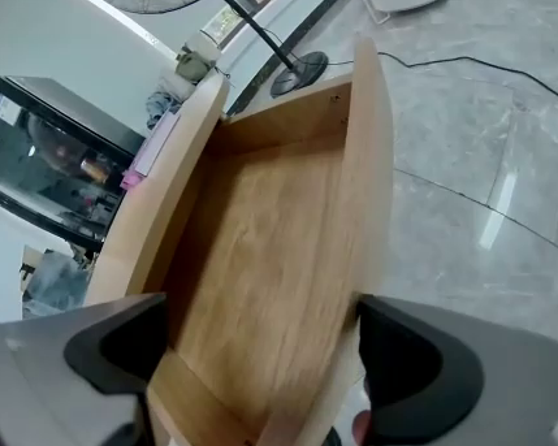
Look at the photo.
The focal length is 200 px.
the spot at pixel (414, 238) depth value ... 408 mm
proximity winner the spot at pixel (116, 189) vs the spot at pixel (307, 27) ... the spot at pixel (116, 189)
the spot at pixel (82, 217) distance to camera ... 510 mm
